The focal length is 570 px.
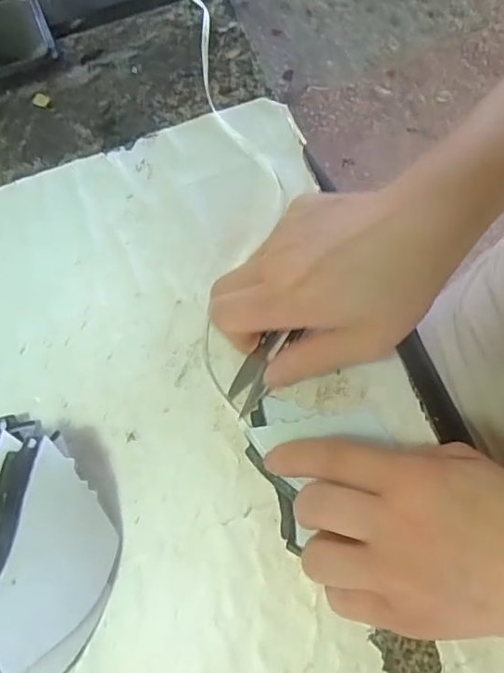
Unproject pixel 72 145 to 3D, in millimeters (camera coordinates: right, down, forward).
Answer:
(-111, -118, 357)

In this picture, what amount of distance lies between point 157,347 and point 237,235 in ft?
0.261

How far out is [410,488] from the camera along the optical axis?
24.1cm

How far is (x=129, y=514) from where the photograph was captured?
0.291 meters

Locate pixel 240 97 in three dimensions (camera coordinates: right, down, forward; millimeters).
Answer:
(-7, -152, 367)

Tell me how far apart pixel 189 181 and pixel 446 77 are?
1.238 meters

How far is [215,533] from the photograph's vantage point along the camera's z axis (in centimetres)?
28.7

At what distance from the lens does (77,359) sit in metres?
0.316

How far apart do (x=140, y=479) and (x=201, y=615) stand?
2.87 inches

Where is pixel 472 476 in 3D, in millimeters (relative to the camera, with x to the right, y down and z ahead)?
(97, 62, 246)

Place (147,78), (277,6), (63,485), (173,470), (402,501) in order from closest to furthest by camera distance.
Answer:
(402,501)
(63,485)
(173,470)
(147,78)
(277,6)

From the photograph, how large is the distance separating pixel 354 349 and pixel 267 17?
1.341 meters

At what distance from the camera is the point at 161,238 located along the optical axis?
33.6cm

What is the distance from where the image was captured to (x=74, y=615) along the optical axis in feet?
0.841

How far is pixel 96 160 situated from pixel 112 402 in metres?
0.150

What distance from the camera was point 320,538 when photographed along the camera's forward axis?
24.9 centimetres

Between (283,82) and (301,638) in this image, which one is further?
(283,82)

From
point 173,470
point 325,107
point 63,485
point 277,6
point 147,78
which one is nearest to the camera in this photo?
point 63,485

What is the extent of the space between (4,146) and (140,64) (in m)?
0.102

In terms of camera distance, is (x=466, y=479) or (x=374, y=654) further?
(x=374, y=654)

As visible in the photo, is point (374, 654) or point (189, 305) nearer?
point (374, 654)

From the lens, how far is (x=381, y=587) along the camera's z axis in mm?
235

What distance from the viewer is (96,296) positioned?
0.326m
